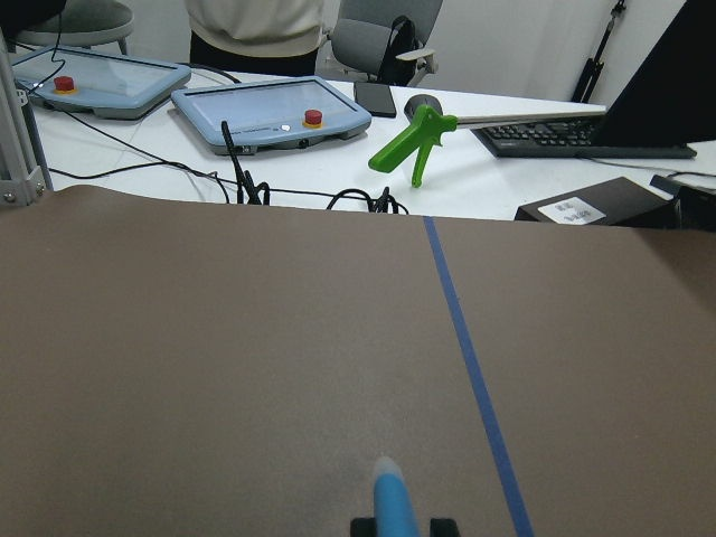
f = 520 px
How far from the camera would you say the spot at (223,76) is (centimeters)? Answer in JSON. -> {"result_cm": 104.9}
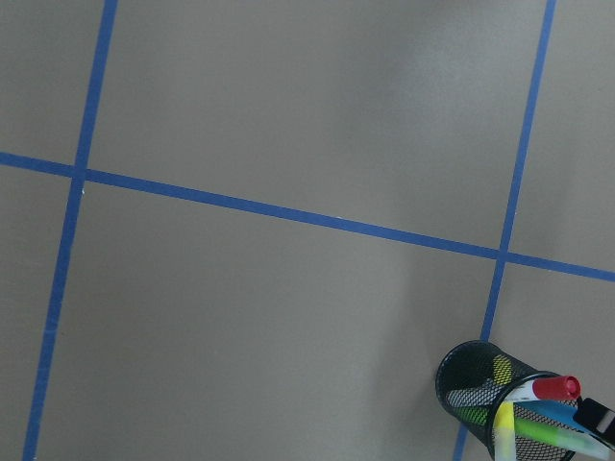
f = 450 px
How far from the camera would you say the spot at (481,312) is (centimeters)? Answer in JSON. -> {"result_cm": 44.9}
